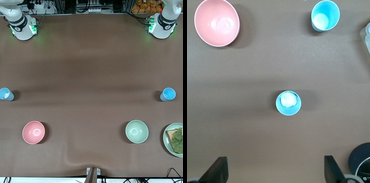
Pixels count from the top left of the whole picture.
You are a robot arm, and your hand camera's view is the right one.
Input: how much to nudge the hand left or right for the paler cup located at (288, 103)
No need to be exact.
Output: right: 19mm
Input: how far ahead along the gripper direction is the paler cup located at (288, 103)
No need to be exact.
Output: 395mm
